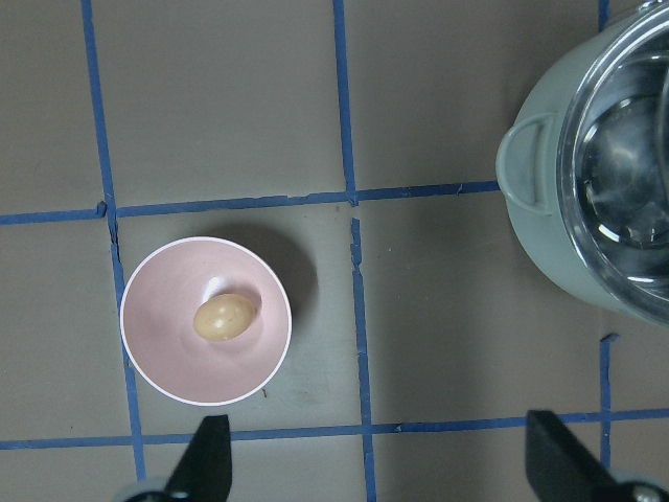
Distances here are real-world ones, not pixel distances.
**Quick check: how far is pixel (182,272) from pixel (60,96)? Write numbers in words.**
Twenty-one centimetres.

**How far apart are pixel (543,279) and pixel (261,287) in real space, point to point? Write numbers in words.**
Twenty-seven centimetres.

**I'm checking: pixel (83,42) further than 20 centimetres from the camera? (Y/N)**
Y.

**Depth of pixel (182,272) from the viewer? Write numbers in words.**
Forty-six centimetres.

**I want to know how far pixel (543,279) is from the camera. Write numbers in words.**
Forty-seven centimetres.

